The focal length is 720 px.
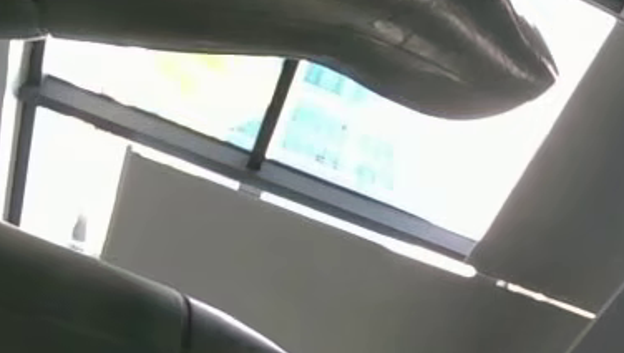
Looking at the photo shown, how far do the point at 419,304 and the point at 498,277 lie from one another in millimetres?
385

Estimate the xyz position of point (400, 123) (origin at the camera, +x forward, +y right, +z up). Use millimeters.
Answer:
(2853, 359, 207)

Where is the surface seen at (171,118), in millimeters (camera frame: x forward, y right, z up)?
(3027, -551, 226)

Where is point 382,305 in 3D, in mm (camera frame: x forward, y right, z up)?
(3137, 318, -576)

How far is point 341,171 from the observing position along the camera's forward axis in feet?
9.934

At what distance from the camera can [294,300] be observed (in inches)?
126.82

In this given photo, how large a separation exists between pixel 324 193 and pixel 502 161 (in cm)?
75.0

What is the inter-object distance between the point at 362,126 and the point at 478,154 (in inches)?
18.85

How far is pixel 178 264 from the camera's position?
3.235m

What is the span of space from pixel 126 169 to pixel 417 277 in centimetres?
127.2

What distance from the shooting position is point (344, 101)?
2860 millimetres

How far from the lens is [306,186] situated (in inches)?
119.84

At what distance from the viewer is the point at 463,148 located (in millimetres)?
2849

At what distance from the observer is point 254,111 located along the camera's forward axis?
291.7 centimetres

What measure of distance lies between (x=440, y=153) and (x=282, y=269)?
852 mm

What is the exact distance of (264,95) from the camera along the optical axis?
9.417 ft

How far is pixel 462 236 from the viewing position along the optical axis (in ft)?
9.997

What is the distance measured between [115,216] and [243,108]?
29.50 inches
